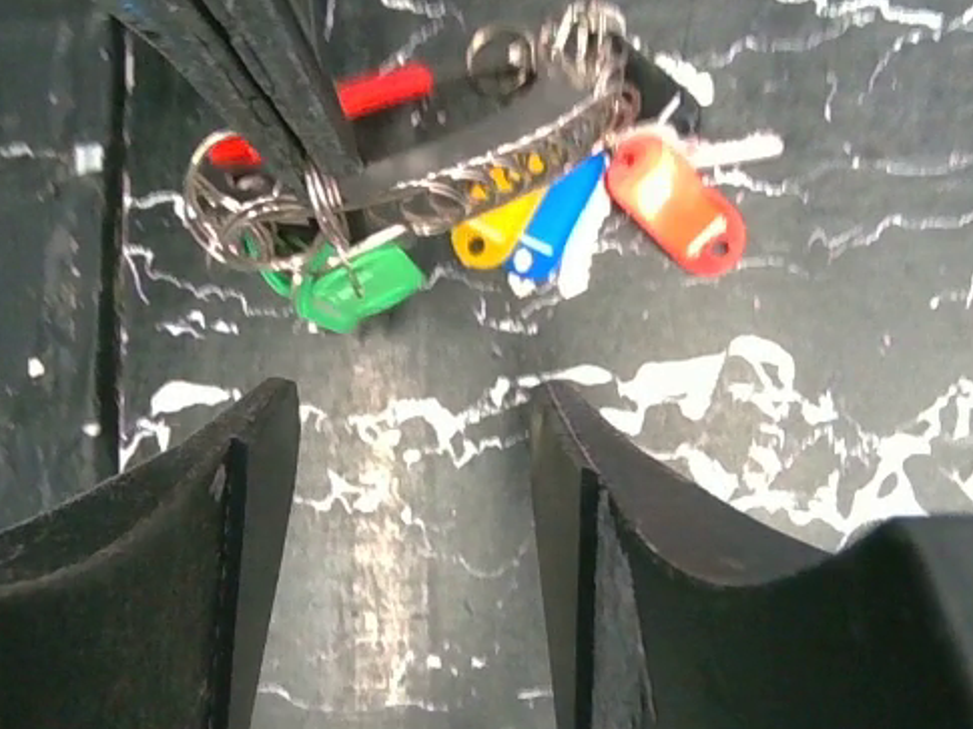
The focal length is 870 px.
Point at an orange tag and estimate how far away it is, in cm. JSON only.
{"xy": [687, 215], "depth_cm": 25.6}
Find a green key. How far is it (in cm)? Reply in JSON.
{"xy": [356, 290], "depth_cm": 19.3}
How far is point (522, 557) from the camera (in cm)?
26.5
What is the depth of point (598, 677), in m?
0.08
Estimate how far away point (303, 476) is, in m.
0.28
